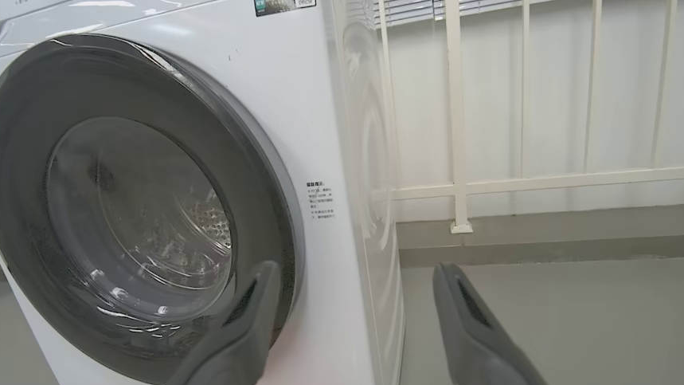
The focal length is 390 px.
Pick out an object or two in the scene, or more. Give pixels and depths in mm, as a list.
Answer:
- white railing (552, 179): 1187 mm
- white washing machine (306, 107): 439 mm

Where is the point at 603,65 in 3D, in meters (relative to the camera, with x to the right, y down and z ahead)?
(0.761, -0.369, 1.143)

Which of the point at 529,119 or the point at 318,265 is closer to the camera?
the point at 318,265

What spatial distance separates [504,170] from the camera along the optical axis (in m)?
1.28

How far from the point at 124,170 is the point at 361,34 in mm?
395

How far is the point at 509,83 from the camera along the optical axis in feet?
3.95

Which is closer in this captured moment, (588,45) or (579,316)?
(579,316)

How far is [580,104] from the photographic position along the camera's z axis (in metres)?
1.18

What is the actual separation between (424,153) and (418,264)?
0.37m

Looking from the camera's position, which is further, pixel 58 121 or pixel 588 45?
pixel 588 45

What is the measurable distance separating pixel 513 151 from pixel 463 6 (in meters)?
0.47

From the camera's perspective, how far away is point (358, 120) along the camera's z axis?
21.04 inches

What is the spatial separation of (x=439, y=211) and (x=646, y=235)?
0.59 m

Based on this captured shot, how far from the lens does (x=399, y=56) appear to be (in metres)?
1.24

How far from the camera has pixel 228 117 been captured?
409mm

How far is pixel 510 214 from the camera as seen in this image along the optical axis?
1366mm

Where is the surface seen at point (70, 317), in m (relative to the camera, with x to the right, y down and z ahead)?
(-0.404, 0.185, 0.561)

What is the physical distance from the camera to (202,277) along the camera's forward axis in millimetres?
579
